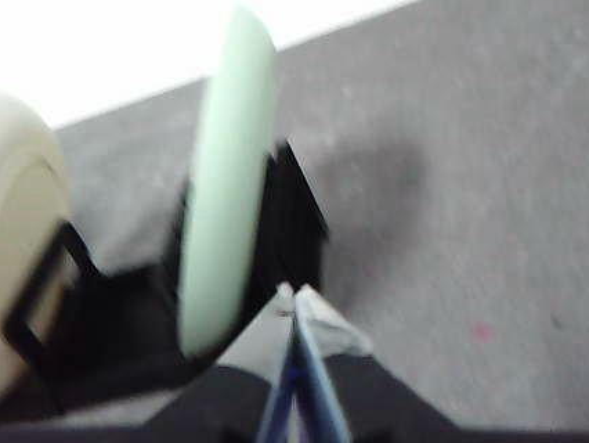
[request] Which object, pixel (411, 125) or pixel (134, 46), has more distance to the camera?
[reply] It would be pixel (134, 46).
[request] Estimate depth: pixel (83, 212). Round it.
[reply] Estimated at 62 cm.
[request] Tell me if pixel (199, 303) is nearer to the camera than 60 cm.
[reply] Yes.
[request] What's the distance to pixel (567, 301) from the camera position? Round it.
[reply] Roughly 32 cm.
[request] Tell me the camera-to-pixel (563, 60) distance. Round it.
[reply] About 50 cm.
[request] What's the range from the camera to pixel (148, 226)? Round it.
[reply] It's about 55 cm away.
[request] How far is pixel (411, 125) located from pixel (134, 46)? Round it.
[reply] Somewhere around 43 cm.
